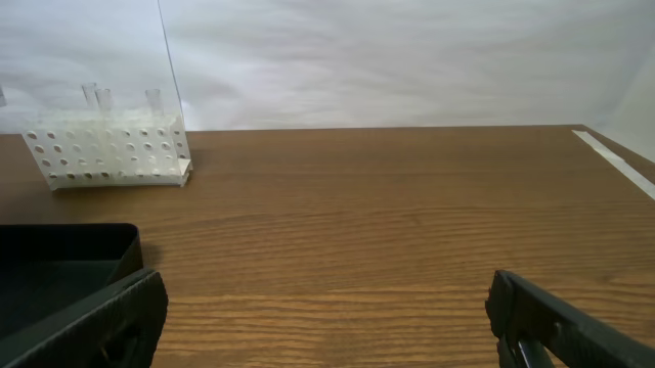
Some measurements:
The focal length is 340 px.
What's the forward offset of the rack at column 107, row 151 from the fingertips along the tool axis in millimeters? Format: JSON
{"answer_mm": 327}

Say whether the arm needs to shift left or right to align with the rack at column 107, row 151. Format: JSON
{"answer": "left"}

How far should the hand move laterally to line up with the tray at column 61, row 260 in millimeters? Format: JSON Count right as positive.
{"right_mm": -271}

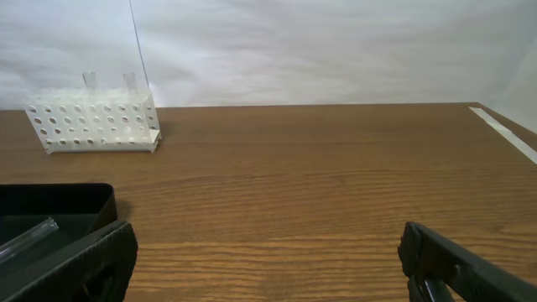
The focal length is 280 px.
What's the forward offset of the tray at column 58, row 197 from the fingertips along the tool axis in millimeters? Format: JSON
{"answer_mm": 184}

Say whether the arm needs to shift left or right to align with the tray at column 58, row 197. Format: JSON
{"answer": "left"}

How far should the hand move laterally to line up with the rack at column 93, row 124 in millimeters? Format: JSON Count right as positive.
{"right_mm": -284}

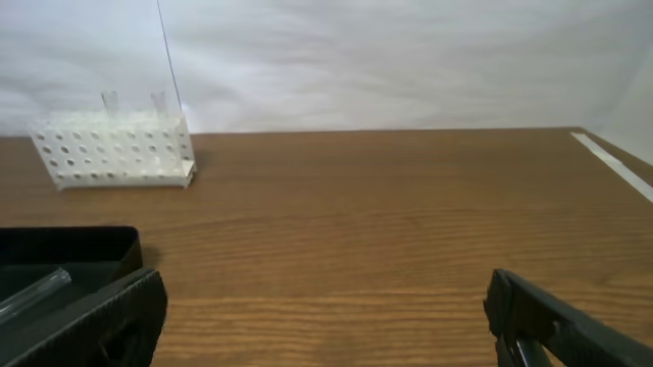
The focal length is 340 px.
What's the forward offset of the rack at column 113, row 151 from the fingertips along the tool axis in millimeters? Format: JSON
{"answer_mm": 326}

Say whether the arm needs to shift left or right to align with the rack at column 113, row 151. Format: JSON
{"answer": "left"}

